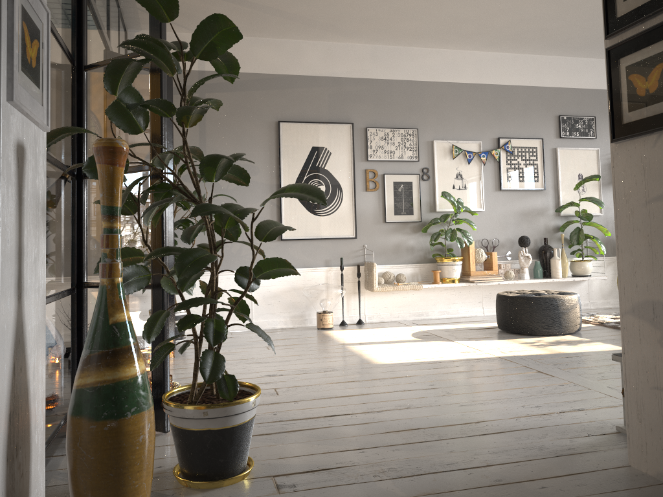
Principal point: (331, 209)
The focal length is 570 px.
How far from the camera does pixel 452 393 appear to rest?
3.14 metres

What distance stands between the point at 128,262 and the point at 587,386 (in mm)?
2541

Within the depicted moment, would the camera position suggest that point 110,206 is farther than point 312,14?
No

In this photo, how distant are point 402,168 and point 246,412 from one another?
14.8 ft

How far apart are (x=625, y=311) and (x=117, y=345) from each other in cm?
174

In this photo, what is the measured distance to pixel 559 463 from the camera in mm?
2110

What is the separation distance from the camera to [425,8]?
533 centimetres

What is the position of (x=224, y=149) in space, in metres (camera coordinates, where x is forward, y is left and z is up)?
(5.80, 1.08, 0.61)

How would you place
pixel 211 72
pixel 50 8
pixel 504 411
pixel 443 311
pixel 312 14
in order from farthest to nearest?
1. pixel 443 311
2. pixel 211 72
3. pixel 312 14
4. pixel 504 411
5. pixel 50 8

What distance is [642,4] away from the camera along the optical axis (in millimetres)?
1981

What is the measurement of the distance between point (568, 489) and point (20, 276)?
179 centimetres

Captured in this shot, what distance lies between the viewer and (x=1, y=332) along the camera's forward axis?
4.12ft

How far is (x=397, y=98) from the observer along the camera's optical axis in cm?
629

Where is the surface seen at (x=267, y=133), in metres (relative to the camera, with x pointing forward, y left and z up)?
(5.91, 0.66, 0.78)

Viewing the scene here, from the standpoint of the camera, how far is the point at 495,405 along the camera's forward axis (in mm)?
2880

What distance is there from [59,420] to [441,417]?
1.72 m

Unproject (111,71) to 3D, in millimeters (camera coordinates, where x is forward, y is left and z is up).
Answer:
(2117, 812, 510)

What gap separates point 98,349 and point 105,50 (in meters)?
1.93

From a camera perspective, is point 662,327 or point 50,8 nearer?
point 662,327

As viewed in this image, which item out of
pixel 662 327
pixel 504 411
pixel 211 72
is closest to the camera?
pixel 662 327

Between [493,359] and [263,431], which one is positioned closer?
[263,431]

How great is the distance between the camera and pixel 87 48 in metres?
2.94

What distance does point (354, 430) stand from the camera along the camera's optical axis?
2.56 metres
